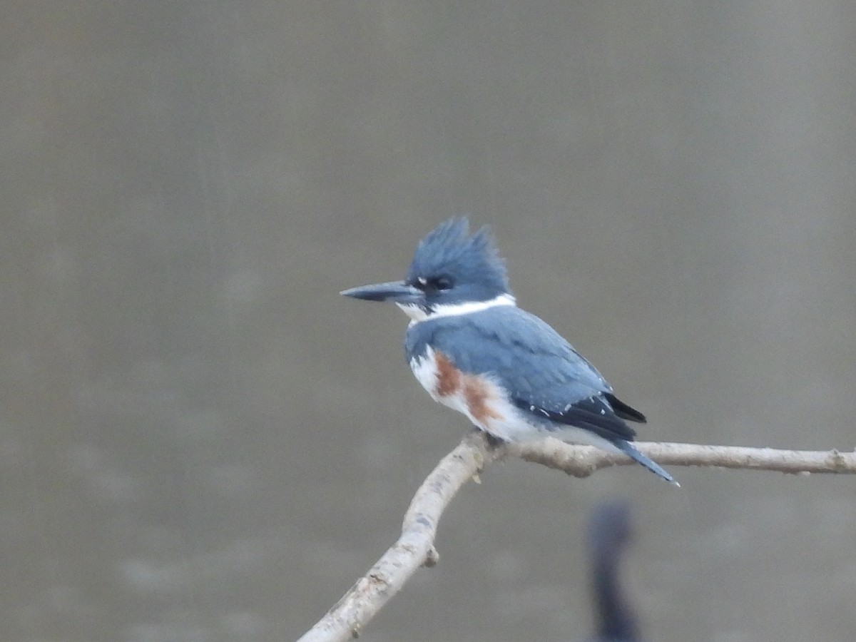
Q: How wide do my fingers need to spread to hold the bird at pixel (499, 350), in centimetres?
A: Roughly 8.5 cm.
Q: Estimate the camera's range to the bird at pixel (499, 350). Use centimetres.
A: Roughly 95.5 cm from the viewpoint.
